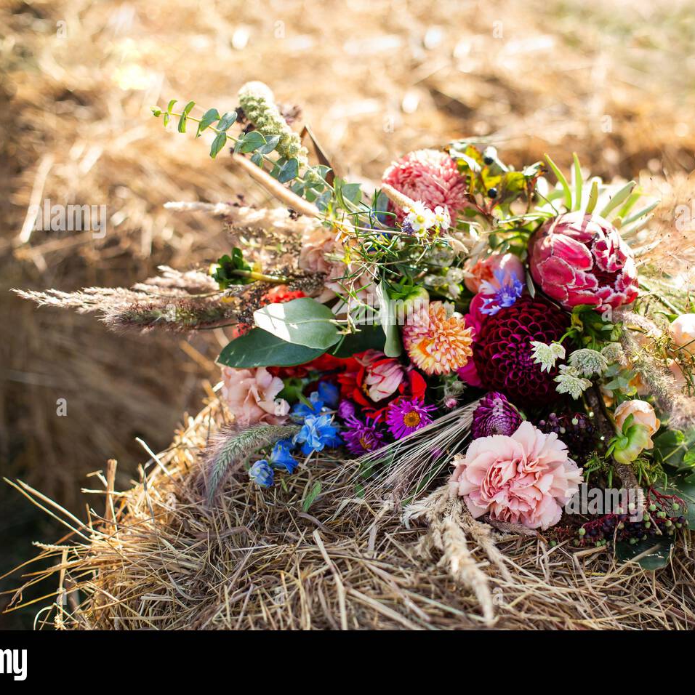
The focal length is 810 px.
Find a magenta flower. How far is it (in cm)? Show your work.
Pixel: (582, 263)
Endpoints: (531, 235), (637, 291)
Apparent span = √((637 − 531)² + (291 − 235)²) = 120 px
Actual span ≈ 7.1 cm
Depth = focal length × actual span ÷ apparent span = 810 × 7.1 ÷ 120 = 47.9 cm
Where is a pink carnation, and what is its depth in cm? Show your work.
Pixel: (517, 477)
Endpoints: (452, 475), (582, 478)
Apparent span = √((582 − 452)² + (478 − 475)²) = 130 px
Actual span ≈ 7.5 cm
Depth = focal length × actual span ÷ apparent span = 810 × 7.5 ÷ 130 = 46.7 cm
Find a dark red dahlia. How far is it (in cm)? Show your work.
Pixel: (516, 350)
Endpoints: (508, 397), (532, 299)
Apparent span = √((532 − 508)² + (397 − 299)²) = 101 px
Actual span ≈ 6.1 cm
Depth = focal length × actual span ÷ apparent span = 810 × 6.1 ÷ 101 = 48.9 cm
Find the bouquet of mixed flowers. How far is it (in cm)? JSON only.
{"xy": [464, 343], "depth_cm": 49.2}
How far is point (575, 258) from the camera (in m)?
0.472
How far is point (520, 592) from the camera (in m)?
0.448
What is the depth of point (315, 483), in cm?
51.0
